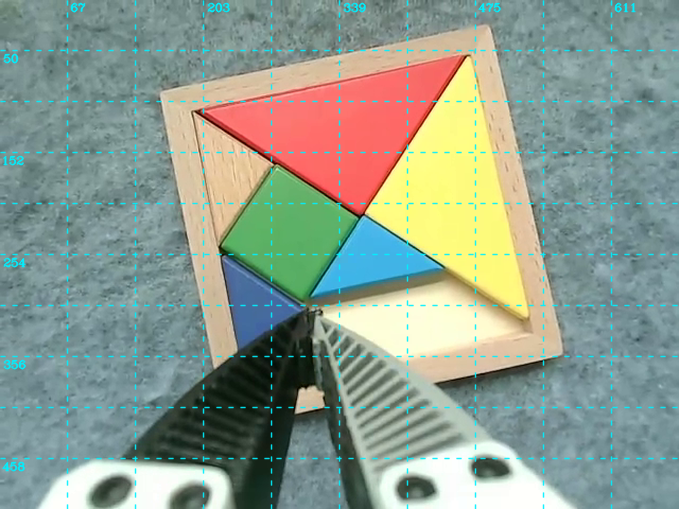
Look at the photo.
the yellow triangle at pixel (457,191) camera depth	168 mm
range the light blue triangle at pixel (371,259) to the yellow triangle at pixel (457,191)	39 mm
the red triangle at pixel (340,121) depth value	170 mm
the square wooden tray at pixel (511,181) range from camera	169 mm
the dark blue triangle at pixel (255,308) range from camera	167 mm
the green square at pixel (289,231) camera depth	168 mm
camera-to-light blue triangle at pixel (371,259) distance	167 mm
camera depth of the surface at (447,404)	91 mm
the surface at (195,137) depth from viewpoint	171 mm
